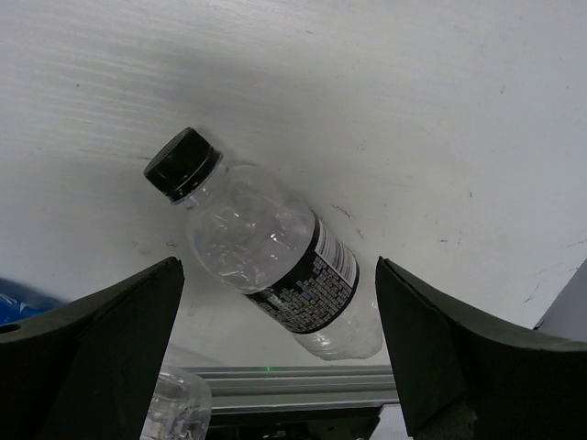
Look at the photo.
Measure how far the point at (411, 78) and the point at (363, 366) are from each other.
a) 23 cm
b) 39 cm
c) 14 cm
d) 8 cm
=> a)
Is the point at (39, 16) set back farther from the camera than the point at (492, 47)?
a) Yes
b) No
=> b)
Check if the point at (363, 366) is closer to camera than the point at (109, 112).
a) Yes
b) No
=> b)
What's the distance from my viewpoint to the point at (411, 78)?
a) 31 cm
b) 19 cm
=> b)
